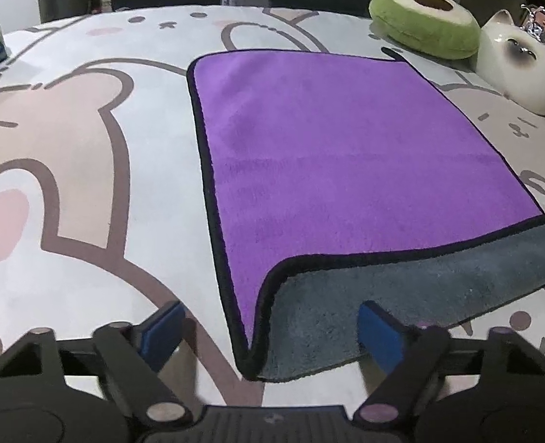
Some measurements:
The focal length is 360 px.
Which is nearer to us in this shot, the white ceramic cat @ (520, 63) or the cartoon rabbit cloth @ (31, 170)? The cartoon rabbit cloth
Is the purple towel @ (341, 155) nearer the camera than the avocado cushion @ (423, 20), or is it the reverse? The purple towel
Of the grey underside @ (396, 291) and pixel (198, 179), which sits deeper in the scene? Pixel (198, 179)
